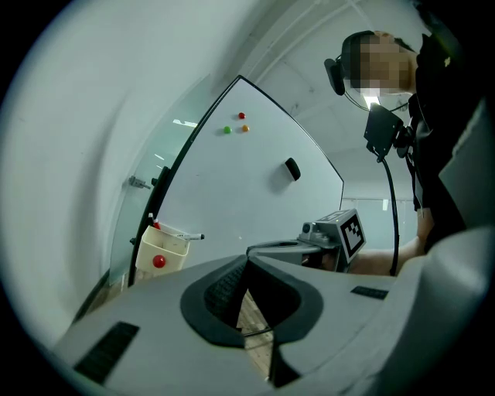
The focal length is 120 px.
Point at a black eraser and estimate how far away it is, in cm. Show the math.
Pixel: (291, 168)
Opposite edges: (287, 158), (299, 178)
Apparent size = √((299 − 287)² + (178 − 158)²) = 23 px
True size ≈ 10.9 cm
Distance = focal length × true size ÷ apparent size = 120 × 10.9 ÷ 23 = 56.9 cm
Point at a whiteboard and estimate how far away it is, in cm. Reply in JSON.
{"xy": [248, 194], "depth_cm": 45.0}
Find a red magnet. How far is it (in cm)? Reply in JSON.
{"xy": [158, 261], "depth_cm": 20.7}
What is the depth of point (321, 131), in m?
2.543
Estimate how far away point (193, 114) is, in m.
1.226
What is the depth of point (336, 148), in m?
2.775
